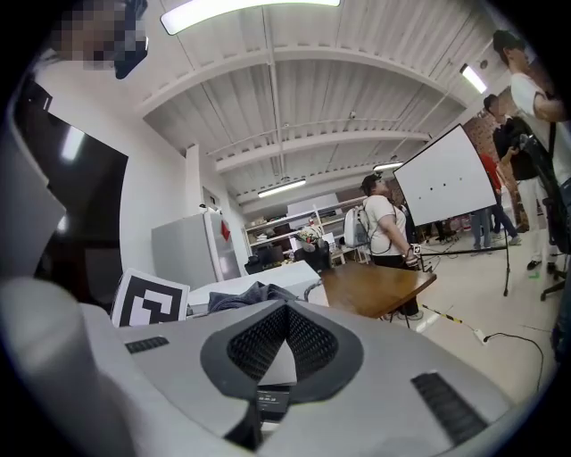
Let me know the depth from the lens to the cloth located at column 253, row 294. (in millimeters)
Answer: About 183 millimeters
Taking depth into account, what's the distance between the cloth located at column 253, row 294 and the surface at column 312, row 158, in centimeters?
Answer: About 341.4 centimeters
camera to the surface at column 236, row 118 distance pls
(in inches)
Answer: About 58.2 inches
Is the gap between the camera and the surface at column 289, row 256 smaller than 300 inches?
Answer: Yes
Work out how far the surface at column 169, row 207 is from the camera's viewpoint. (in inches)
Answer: About 44.6 inches
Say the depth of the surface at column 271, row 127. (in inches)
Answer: About 71.9 inches
